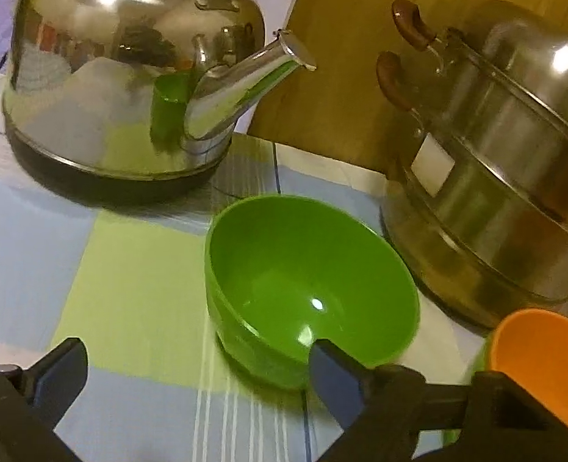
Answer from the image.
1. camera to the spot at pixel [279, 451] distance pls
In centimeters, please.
~26.5 centimeters
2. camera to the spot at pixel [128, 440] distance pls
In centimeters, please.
~23.1 centimeters
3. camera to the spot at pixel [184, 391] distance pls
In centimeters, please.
~27.1 centimeters
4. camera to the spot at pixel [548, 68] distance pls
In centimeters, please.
~30.4 centimeters
